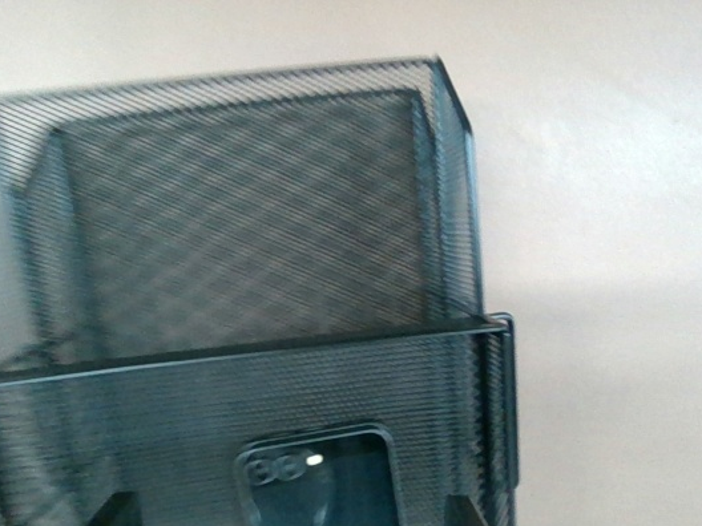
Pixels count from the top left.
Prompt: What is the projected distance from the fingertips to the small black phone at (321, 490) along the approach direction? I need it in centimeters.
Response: 7.9 cm.

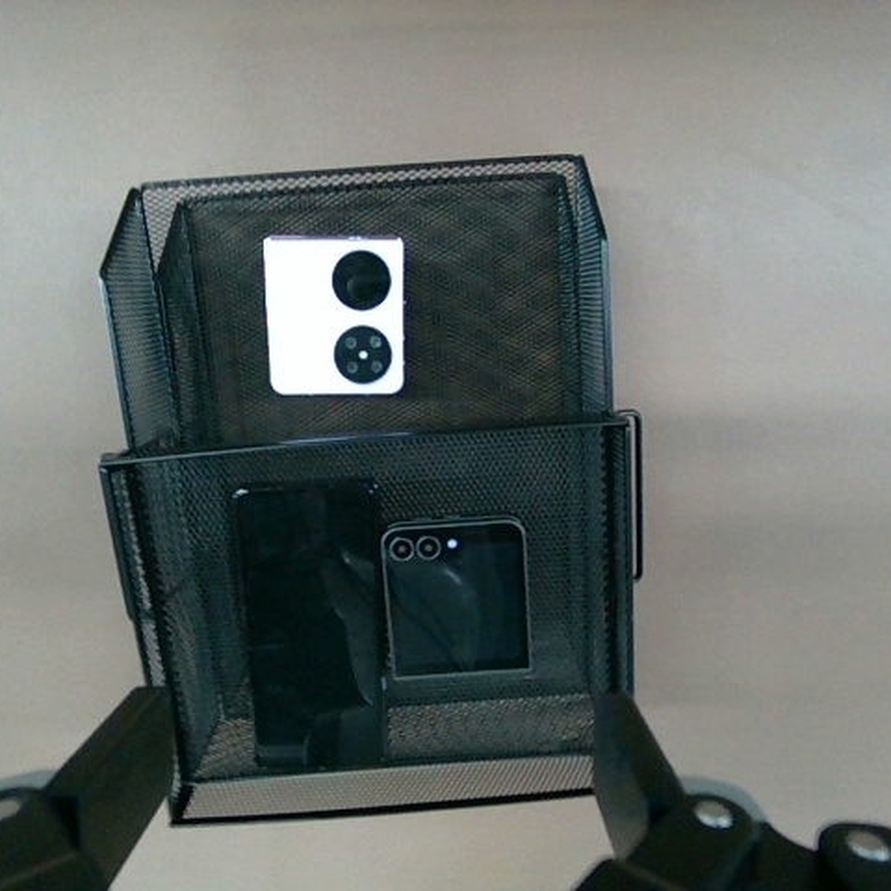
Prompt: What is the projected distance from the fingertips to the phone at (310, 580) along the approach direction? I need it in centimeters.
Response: 19.7 cm.

